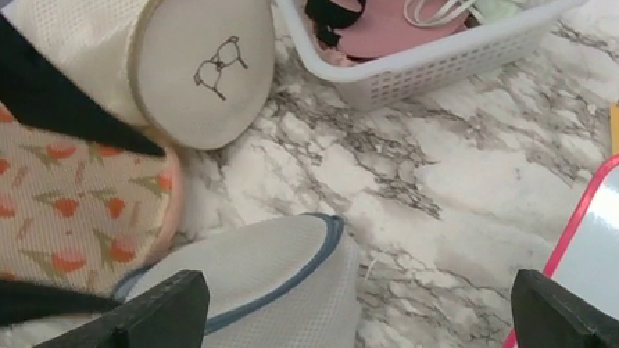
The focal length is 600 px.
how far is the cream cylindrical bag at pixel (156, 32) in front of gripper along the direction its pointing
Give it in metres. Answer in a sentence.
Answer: The cream cylindrical bag at pixel (156, 32) lies ahead of the gripper tips, along the gripper axis, by 0.323 metres.
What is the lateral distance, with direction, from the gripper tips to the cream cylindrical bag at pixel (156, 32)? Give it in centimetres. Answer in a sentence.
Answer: The lateral shift required before the jaws line up with the cream cylindrical bag at pixel (156, 32) is 16.6 centimetres to the left.
